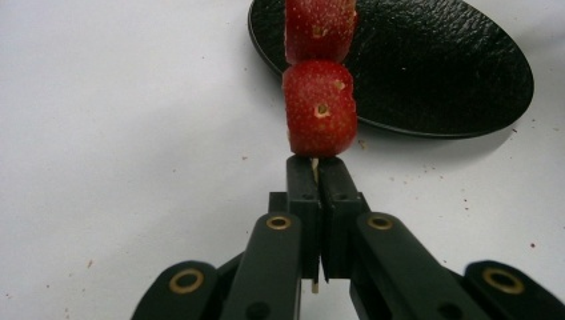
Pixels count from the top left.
Is it the point at (463, 243) or the thin wooden skewer at (315, 162) that's farther from the camera? -> the point at (463, 243)
Is it the point at (305, 146) or the black textured plate at (433, 66) that's farther from the camera? -> the black textured plate at (433, 66)
Is it the point at (227, 16) or the point at (36, 292) that's farther from the camera? -> the point at (227, 16)
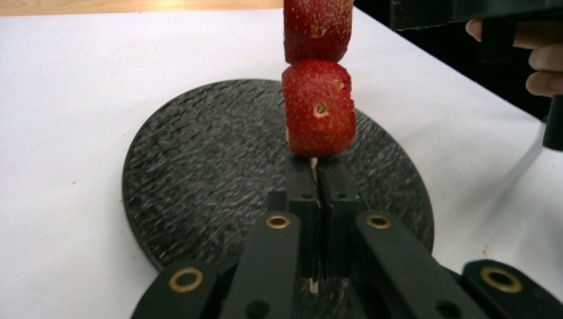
Is it the lowest strawberry at (319, 110) or the plate at (199, 165) that's farther from the camera? -> the plate
Is it the point at (226, 71) or the point at (275, 178) that's farther from the camera? -> the point at (226, 71)
Is it the thin wooden skewer at (314, 161) or the point at (263, 39) that's farther from the camera? -> the point at (263, 39)
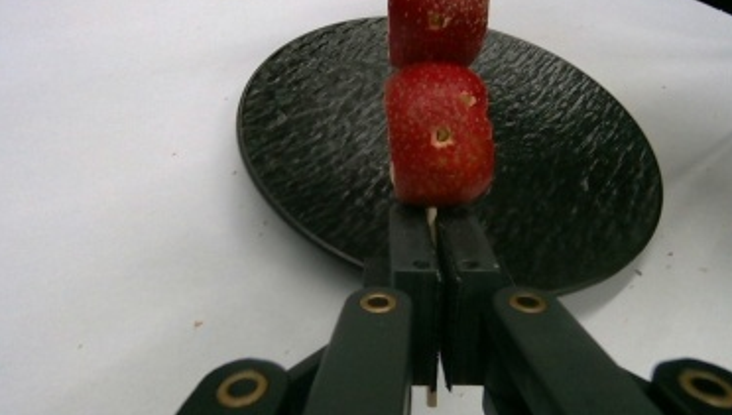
Is it the plate at (565, 181) or the point at (243, 252) that's farther from the camera? -> the plate at (565, 181)
Is it the point at (721, 299) or the point at (121, 0) that's farther from the camera? -> the point at (121, 0)
Is it the point at (435, 211) or the point at (95, 317) that's farther from the camera? -> the point at (95, 317)
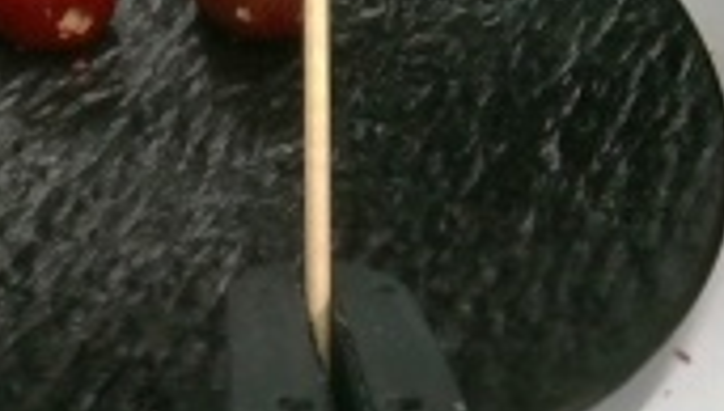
Is it the point at (281, 374) or the point at (48, 112) that's farther from the camera? -> the point at (48, 112)
Is it the point at (74, 91) or the point at (374, 404) that's farther from the camera? -> the point at (74, 91)
